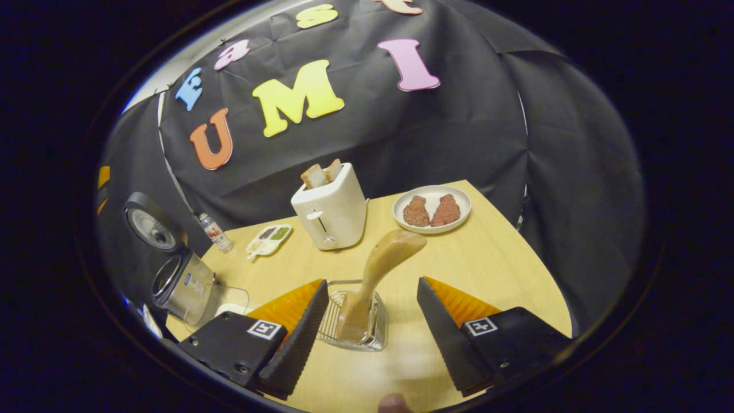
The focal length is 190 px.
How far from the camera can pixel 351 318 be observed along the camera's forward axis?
18.0 centimetres

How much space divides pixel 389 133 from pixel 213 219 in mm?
791

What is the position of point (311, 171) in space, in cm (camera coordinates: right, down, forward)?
(-15.3, -11.3, 45.9)

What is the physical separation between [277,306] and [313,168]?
0.44 meters

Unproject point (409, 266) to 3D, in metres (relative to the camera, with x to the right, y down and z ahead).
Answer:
(0.077, 0.123, 0.331)

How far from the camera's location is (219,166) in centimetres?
66.8

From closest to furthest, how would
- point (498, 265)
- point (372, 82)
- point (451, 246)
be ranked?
1. point (498, 265)
2. point (451, 246)
3. point (372, 82)

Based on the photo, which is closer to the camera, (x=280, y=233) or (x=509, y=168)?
(x=280, y=233)

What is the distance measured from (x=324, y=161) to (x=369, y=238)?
16.57 inches

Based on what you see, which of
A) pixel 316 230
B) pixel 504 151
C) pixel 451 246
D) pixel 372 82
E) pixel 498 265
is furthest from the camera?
pixel 504 151

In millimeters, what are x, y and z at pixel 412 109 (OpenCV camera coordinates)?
(159, -425, 578)

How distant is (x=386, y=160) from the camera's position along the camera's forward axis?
687mm

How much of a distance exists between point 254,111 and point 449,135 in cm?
83.0

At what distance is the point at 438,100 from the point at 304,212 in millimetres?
649

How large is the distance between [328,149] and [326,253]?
452mm

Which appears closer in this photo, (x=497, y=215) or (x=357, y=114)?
(x=497, y=215)

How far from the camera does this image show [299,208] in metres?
0.39

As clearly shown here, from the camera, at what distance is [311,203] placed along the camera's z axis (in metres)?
0.38

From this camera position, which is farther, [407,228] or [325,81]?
[325,81]

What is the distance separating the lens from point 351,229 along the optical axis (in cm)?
42.3

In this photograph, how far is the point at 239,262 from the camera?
0.50 metres

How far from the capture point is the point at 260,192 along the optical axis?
74.5 cm

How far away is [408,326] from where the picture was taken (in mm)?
221
